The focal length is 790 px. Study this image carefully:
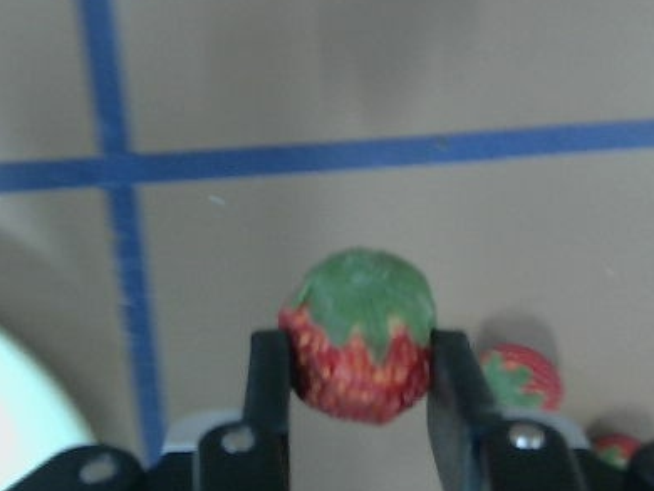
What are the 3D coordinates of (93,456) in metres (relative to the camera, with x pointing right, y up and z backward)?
(-0.032, -0.029, -0.108)

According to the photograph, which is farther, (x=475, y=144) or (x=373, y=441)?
(x=373, y=441)

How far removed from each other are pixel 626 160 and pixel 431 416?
0.144 metres

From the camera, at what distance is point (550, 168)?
257 mm

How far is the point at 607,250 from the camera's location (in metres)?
0.275

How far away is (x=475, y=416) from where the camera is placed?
0.123 m

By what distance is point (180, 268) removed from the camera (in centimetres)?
25.1

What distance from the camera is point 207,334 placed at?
264 millimetres

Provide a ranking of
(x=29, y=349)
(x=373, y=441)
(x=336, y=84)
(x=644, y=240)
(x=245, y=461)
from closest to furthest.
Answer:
(x=245, y=461) < (x=336, y=84) < (x=29, y=349) < (x=644, y=240) < (x=373, y=441)

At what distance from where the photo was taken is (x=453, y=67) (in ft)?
0.771

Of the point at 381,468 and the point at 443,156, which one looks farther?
the point at 381,468

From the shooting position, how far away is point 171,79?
223 mm

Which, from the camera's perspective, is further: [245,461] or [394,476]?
[394,476]

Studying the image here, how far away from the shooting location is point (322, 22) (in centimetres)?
22.2

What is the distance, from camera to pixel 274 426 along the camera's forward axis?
0.121 metres

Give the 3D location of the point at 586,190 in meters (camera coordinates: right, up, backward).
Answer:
(0.086, 0.019, -0.263)

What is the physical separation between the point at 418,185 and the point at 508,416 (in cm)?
13.6

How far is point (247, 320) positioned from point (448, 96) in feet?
0.324

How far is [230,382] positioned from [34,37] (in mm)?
132

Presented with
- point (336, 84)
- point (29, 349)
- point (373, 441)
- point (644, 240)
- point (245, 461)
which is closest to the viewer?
point (245, 461)

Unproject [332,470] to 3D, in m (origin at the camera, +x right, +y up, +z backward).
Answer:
(0.002, -0.084, -0.302)

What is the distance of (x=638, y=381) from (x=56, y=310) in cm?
21.4

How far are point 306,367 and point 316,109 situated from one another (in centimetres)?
10.4
